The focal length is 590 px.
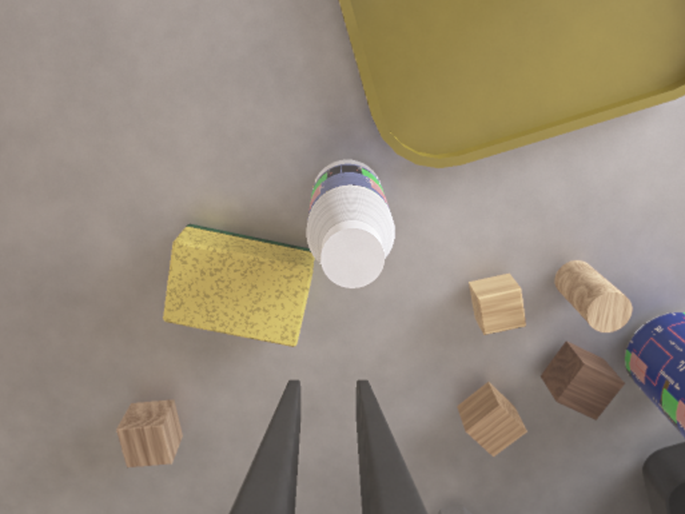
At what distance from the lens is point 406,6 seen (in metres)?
0.354

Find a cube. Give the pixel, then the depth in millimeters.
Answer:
(497,303), 393 millimeters

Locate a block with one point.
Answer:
[490, 419]

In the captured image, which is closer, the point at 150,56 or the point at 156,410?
the point at 150,56

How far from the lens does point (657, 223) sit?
0.406 metres

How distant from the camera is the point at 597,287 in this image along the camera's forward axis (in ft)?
1.214

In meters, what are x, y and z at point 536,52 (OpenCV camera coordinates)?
(0.119, -0.125, 0.365)

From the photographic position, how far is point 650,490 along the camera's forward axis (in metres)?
0.469

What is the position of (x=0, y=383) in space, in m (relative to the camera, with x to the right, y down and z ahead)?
(-0.262, 0.097, 0.442)

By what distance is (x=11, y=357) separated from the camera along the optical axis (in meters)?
0.434

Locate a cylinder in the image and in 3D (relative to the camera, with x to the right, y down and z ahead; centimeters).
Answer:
(593, 297), at (15.4, 2.5, 36.4)

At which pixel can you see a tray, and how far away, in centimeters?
(530, 36), 36.1 centimeters

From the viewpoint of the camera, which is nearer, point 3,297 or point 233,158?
point 233,158

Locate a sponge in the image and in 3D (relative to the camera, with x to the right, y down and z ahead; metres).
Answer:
[238,285], at (-0.067, 0.018, 0.375)

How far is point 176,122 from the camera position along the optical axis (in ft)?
1.240

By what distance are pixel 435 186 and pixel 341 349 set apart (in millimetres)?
138

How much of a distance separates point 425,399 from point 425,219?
0.144 metres

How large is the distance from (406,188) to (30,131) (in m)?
0.250

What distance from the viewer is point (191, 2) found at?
13.95 inches

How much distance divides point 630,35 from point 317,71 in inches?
7.55

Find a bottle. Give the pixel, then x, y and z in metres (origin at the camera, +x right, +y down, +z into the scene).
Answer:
(349,223), at (0.003, -0.016, 0.278)

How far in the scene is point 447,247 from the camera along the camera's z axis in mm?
409
